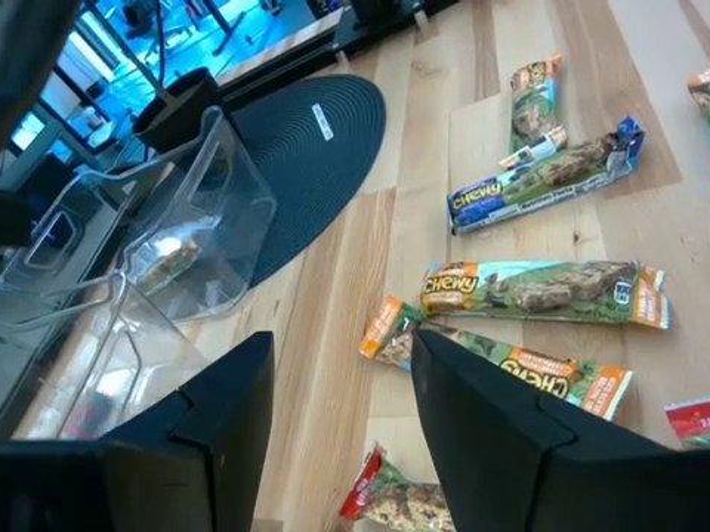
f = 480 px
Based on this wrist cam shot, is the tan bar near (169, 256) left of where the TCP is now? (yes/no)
yes

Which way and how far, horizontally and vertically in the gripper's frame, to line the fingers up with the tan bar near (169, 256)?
left 11.0 cm, then down 5.6 cm

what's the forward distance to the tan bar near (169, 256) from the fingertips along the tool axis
around 24.3 cm

